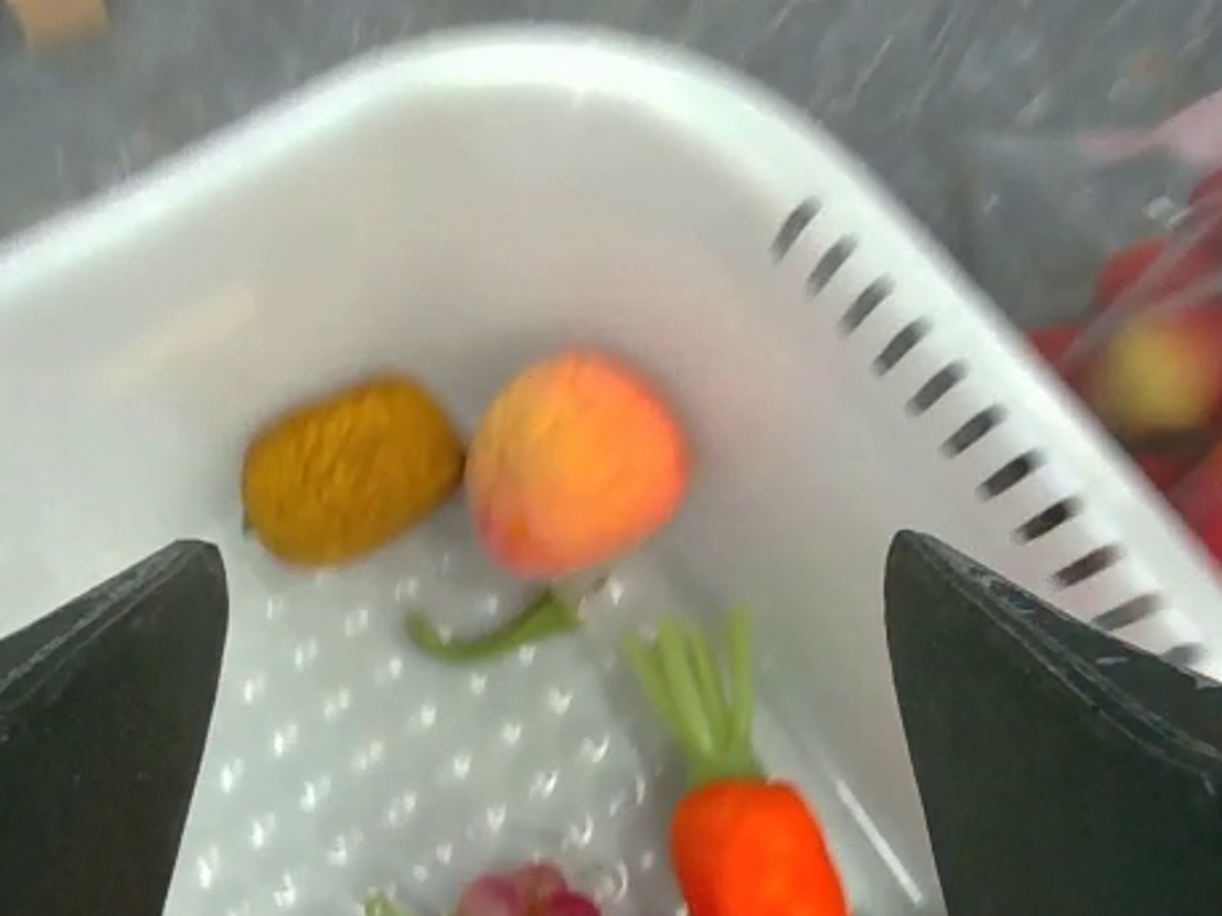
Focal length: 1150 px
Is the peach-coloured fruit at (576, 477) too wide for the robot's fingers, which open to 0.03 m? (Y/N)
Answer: Y
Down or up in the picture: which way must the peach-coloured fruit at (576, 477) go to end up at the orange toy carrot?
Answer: down
